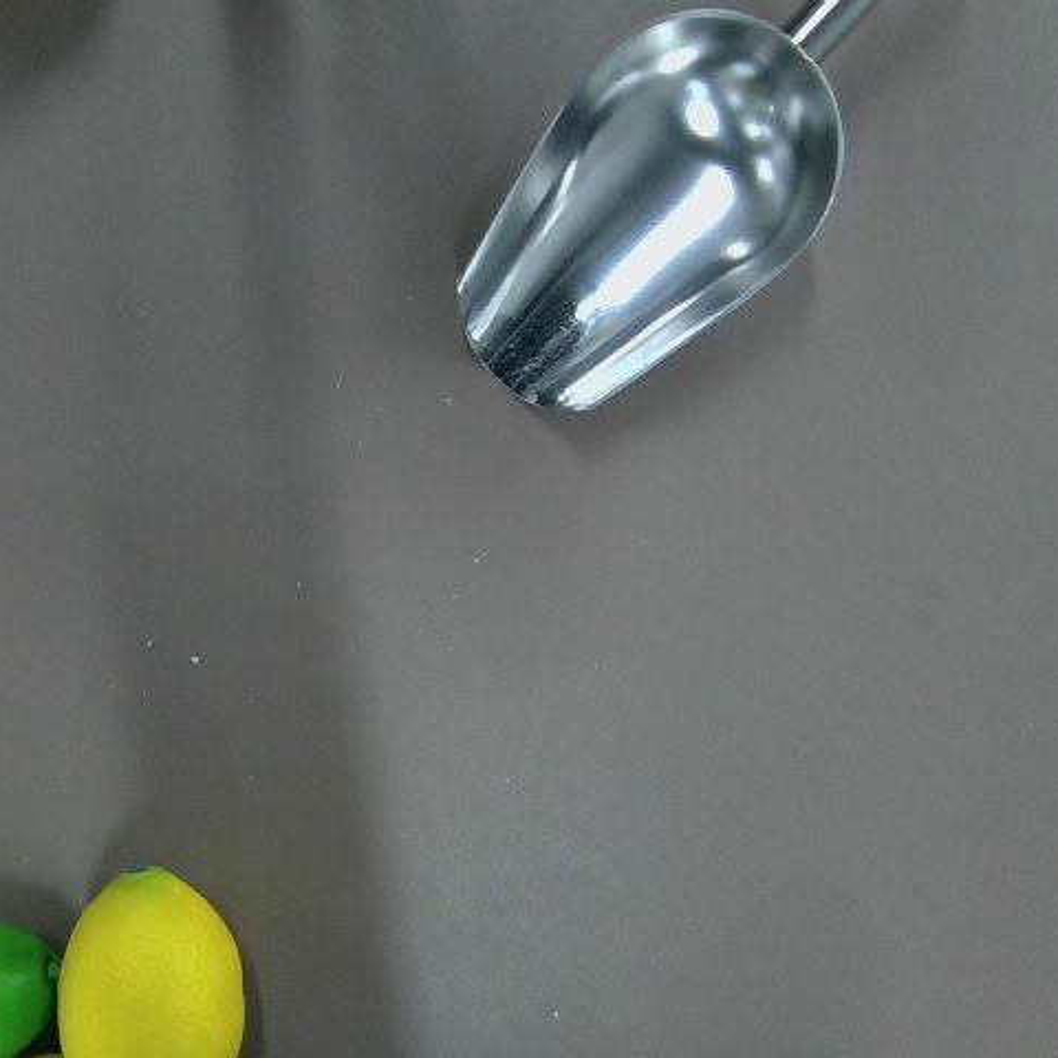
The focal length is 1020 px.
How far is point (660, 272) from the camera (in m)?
0.37
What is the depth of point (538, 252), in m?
0.37
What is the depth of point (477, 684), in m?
0.40
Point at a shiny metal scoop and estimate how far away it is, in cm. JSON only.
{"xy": [679, 181], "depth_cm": 36.4}
